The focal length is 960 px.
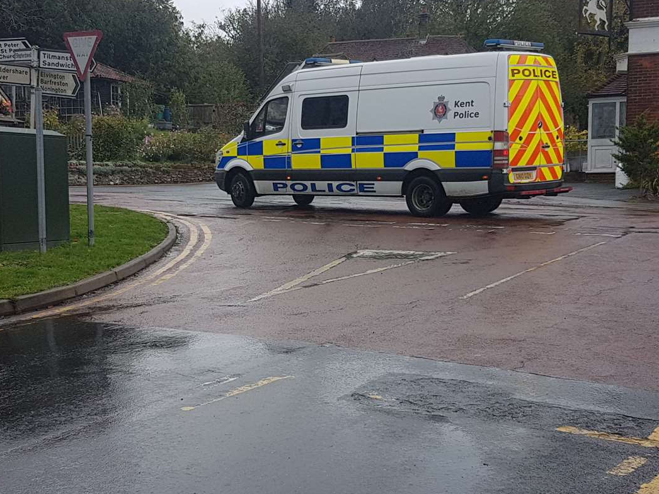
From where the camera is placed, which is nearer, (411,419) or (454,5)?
(411,419)

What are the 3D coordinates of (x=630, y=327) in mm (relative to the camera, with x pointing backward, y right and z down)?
(-8214, 2567, 691)

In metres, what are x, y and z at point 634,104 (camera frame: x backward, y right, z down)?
(-29.10, 9.22, -4.29)

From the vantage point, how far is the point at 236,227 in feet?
56.3

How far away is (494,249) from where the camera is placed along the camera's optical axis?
13.4 m

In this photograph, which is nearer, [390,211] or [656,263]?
[656,263]

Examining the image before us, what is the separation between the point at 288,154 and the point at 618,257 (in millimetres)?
9148

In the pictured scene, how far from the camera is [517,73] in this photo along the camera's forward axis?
1692 centimetres

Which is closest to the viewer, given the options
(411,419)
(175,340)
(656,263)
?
(411,419)

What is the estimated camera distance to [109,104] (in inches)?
2005

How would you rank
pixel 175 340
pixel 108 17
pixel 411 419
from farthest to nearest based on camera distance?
pixel 108 17, pixel 175 340, pixel 411 419

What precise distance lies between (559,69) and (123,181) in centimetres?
2812

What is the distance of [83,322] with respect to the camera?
9.25m

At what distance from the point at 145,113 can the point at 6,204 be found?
35825 millimetres

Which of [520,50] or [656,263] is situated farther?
[520,50]

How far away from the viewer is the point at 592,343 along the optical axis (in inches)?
302

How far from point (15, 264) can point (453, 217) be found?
8.86 metres

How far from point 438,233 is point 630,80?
16.0 m

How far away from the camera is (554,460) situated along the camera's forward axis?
195 inches

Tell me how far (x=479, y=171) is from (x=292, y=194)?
467cm

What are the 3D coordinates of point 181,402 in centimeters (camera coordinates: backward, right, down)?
(-620, -95, 100)

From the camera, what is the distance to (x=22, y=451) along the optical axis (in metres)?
5.31

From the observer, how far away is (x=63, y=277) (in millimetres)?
11206
